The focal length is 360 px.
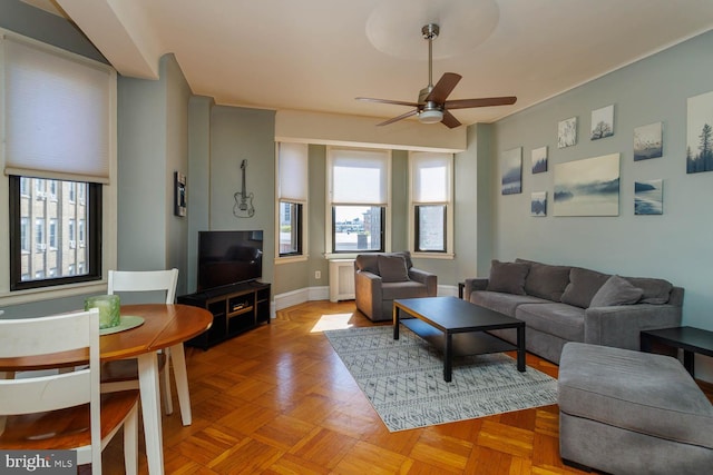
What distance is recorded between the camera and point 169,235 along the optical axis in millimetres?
3195

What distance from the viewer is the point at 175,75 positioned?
3340 mm

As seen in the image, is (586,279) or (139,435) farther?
(586,279)

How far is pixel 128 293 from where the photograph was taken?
9.81 ft

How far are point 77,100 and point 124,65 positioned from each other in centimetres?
43

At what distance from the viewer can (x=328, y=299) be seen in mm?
5664

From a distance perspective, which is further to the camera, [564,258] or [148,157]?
[564,258]

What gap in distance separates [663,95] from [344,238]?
4106mm

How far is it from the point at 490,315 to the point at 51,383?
9.45 ft

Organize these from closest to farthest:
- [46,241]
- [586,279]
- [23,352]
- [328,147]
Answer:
[23,352] → [46,241] → [586,279] → [328,147]

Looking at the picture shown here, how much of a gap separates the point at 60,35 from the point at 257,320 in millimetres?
3057

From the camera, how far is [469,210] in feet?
17.5

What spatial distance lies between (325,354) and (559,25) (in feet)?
10.8

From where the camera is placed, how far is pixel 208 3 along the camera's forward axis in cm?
246

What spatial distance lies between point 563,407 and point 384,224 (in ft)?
14.0

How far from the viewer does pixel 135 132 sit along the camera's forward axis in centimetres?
297

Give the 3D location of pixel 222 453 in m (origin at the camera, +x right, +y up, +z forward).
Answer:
(-0.70, -1.13, 1.88)

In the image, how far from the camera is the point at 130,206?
298 cm

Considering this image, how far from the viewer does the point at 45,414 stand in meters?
1.44

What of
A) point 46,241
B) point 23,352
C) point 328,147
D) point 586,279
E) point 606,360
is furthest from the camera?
point 328,147

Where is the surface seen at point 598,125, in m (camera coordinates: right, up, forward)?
(2.41, 1.12, 3.57)

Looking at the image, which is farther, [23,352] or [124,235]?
[124,235]

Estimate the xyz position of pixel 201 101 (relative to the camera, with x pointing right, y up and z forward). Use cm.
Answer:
(-178, 156, 412)
